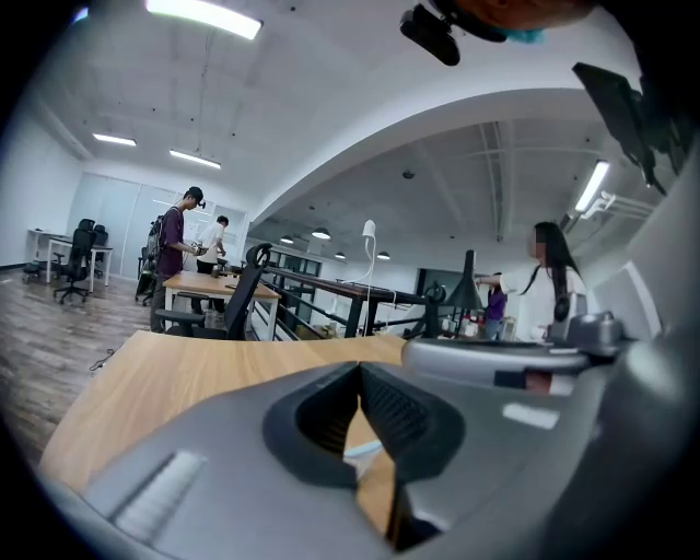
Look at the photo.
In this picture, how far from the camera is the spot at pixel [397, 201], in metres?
Approximately 3.936 m.
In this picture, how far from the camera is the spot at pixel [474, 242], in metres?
Approximately 4.485 m.
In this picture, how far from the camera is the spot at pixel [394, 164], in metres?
Approximately 2.717 m.
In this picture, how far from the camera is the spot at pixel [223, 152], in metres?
Approximately 2.696 m.
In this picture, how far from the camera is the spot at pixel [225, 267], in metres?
Approximately 2.370 m.
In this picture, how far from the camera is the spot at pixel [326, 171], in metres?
Approximately 1.537 m.
